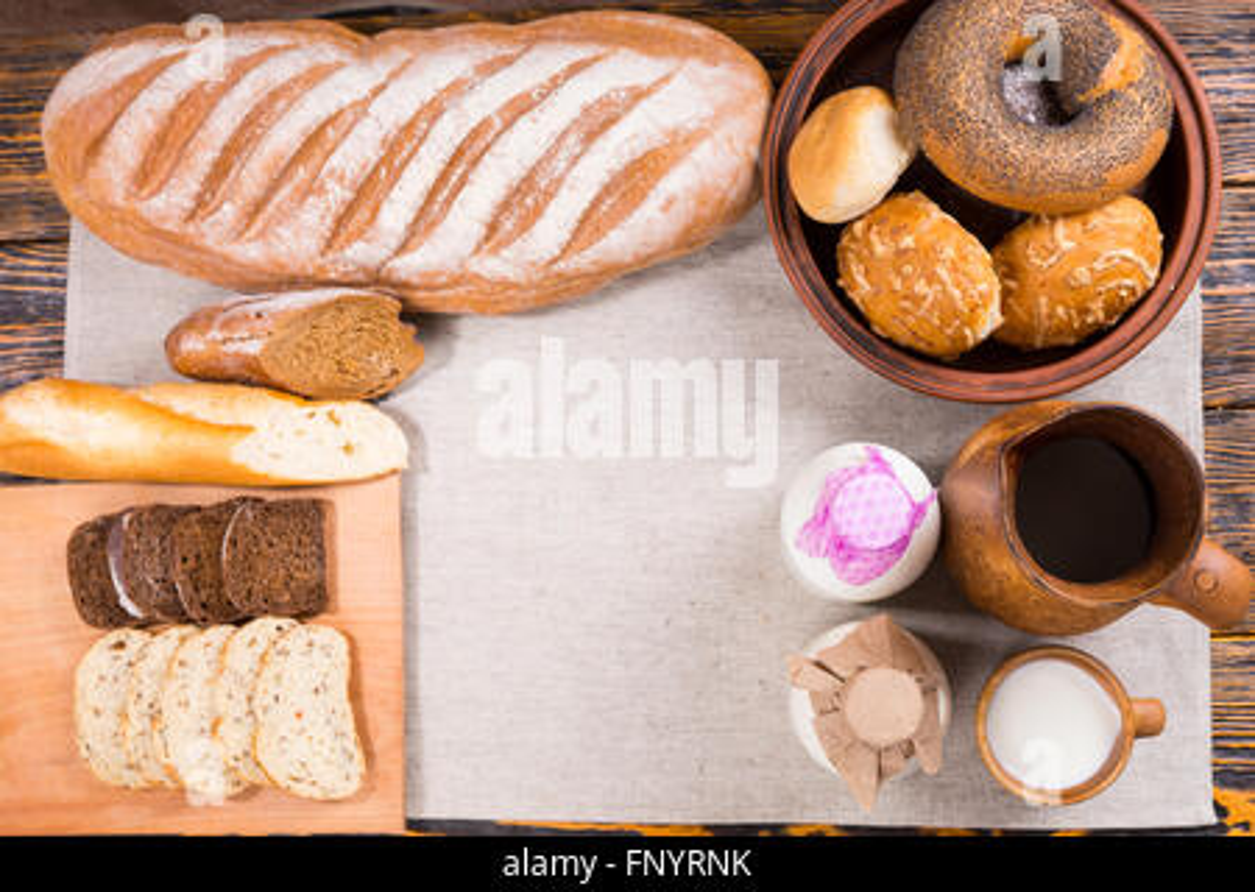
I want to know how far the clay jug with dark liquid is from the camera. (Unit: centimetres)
67.5 centimeters.
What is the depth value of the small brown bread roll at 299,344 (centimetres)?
74.6 centimeters.
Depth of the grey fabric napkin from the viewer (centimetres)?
77.8 centimeters.
